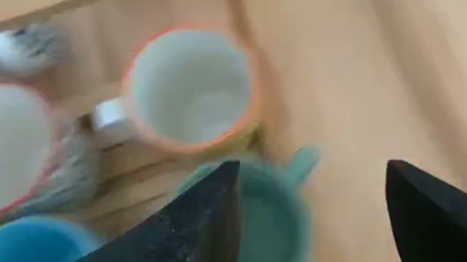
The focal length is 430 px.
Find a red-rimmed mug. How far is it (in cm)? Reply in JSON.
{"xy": [190, 81], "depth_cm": 32.6}
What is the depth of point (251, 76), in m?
0.27
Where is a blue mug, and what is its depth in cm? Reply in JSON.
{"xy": [38, 240], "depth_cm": 28.9}
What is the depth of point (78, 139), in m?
0.28
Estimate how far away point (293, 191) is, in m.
0.26
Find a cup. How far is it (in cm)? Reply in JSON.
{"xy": [265, 233], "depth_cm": 32.8}
